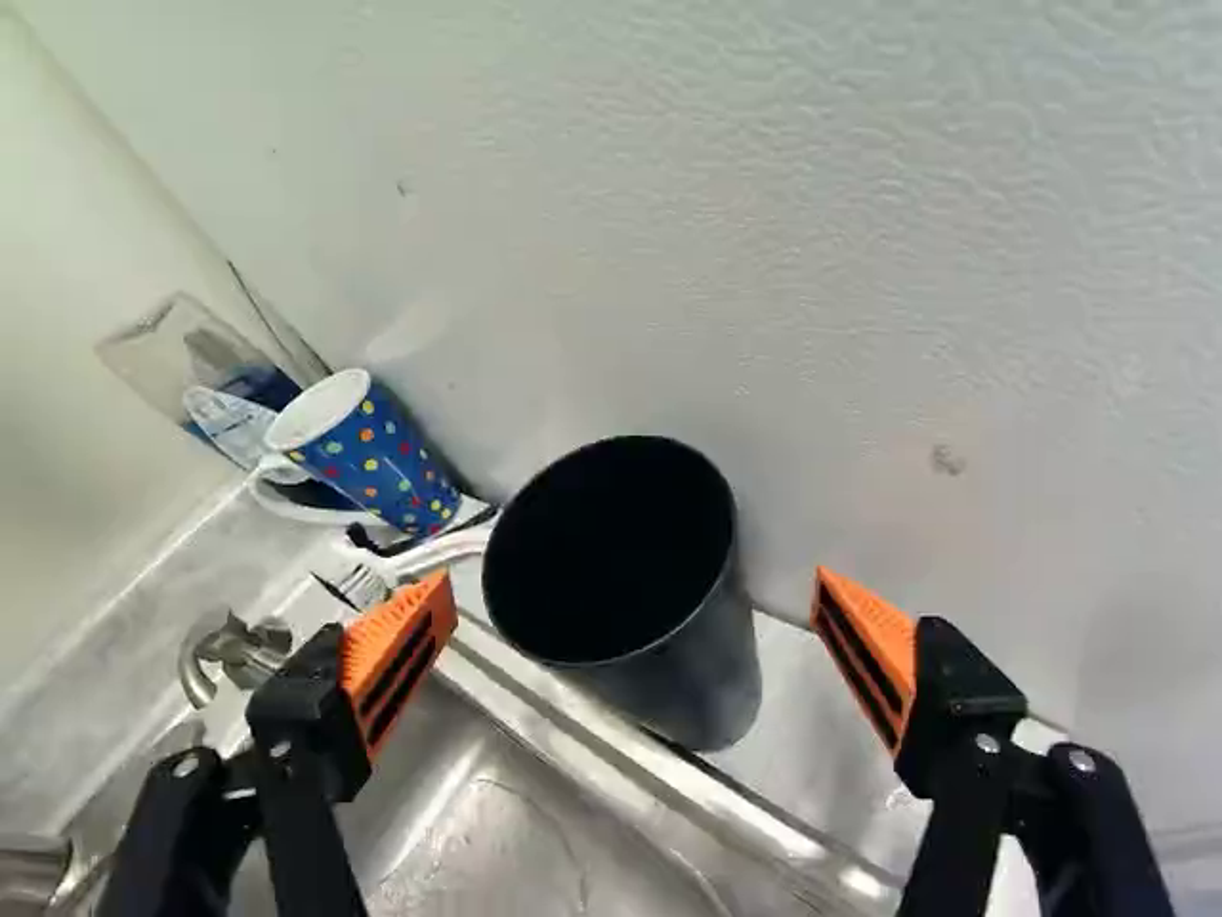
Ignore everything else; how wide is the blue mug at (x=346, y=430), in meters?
0.091 m

